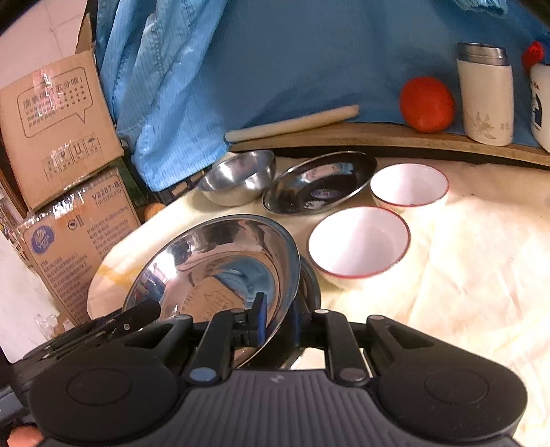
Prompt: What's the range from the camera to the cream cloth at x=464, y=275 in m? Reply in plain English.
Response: Measured from the camera, the cream cloth at x=464, y=275 is 0.142m away.

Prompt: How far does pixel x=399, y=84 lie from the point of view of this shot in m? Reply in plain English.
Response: Pixel x=399, y=84 is at a depth of 0.255m.

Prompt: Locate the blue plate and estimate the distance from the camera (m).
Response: This photo doesn't show any blue plate.

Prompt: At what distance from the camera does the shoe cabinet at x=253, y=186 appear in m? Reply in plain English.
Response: I can't spot any shoe cabinet.

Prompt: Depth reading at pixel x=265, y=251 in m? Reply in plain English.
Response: The z-distance from the camera to pixel x=265, y=251 is 0.189m.

